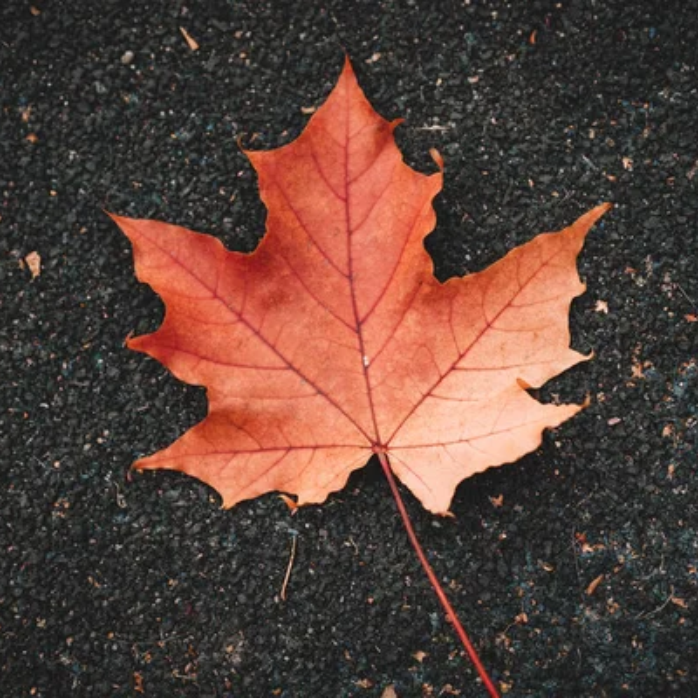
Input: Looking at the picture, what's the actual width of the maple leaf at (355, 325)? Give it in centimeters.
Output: 11
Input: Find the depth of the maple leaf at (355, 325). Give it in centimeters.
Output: 25
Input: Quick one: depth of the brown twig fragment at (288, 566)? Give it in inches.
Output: 11
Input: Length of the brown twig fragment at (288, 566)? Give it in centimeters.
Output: 2
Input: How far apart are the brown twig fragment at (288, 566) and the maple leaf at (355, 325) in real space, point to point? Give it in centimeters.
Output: 7
